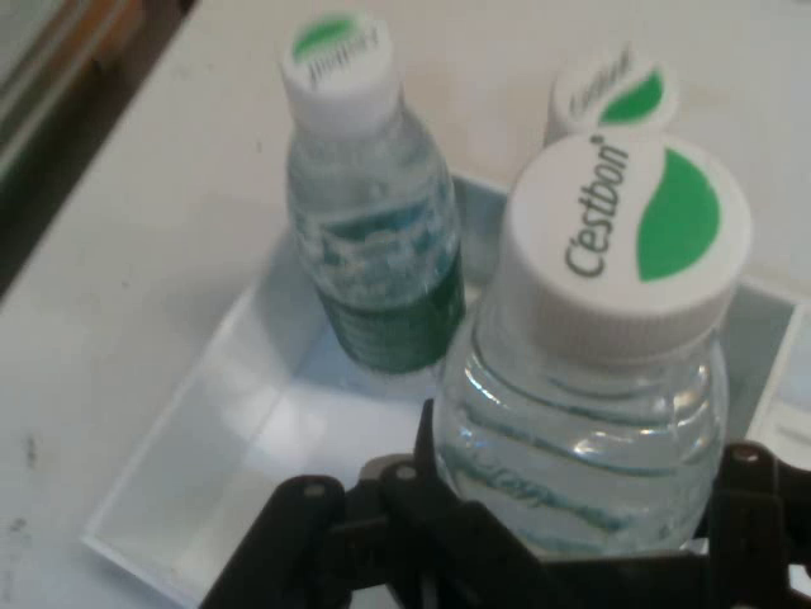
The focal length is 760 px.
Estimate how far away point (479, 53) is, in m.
0.473
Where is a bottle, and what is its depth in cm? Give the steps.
Location: (370, 187)
Edges: (289, 207), (450, 179)
Size in the image = √((450 − 289)² + (207 − 179)²) = 163 px
True size ≈ 5.8 cm
Distance = focal length × true size ÷ size in the image = 760 × 5.8 ÷ 163 = 27.0 cm
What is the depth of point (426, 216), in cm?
26.6
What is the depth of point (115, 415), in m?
0.388
